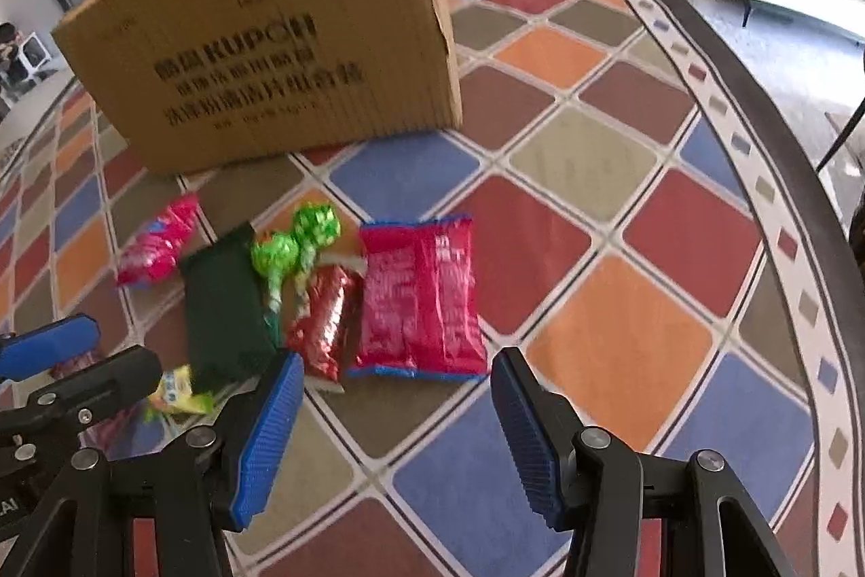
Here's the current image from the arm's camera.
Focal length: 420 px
Tell me if the red foil snack packet near (419, 316) would slide into a 23 millimetres opening without touching the sides. Answer yes or no. Answer: No
Where along the depth axis is the red foil snack packet near (419, 316), counting from the camera? Answer: Approximately 165 millimetres
